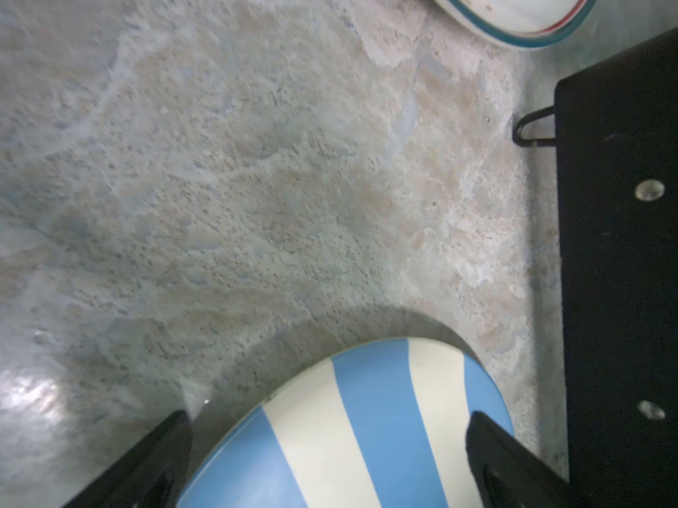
Estimate the distance from the camera to the point at column 39, row 23. Report lengths in m. Estimated at 0.075 metres.
Judging by depth only, is the point at column 290, row 274 nearer to the viewer than the point at column 611, row 230? Yes.
Could you work out the distance between the point at column 611, row 230 and the point at column 290, row 274 in m? They're about 0.150 metres apart.
Need the farther of the point at column 524, row 224 and the point at column 16, row 434 from the camera. The point at column 524, row 224 is the farther one.
What's the distance to the point at column 266, row 170 from the camera position in m? Estimated at 0.105 metres.
The point at column 241, row 311 is less than 0.2 metres from camera, true? Yes.
Measure the straight-line distance from the point at column 524, row 224 to the point at column 16, row 434. Report lengths in m. Best guess: 0.239 metres.
